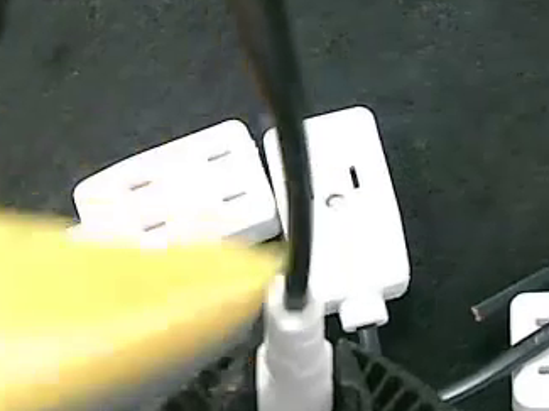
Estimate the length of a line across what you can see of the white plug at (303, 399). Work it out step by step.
Actual size ≈ 1.2 cm
Endpoints: (256, 396), (332, 401)
Apparent size = √((332 - 256)² + (401 - 396)²) = 76 px
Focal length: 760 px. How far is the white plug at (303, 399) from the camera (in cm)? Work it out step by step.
Distance = focal length · actual size / apparent size = 760 · 1.2 / 76 = 12.0 cm
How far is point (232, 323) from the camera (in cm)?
9.8
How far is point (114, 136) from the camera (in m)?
0.212
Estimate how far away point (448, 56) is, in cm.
21.5
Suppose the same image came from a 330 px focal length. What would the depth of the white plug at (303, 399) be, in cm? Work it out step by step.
Distance = focal length · actual size / apparent size = 330 · 1.2 / 76 = 5.2 cm
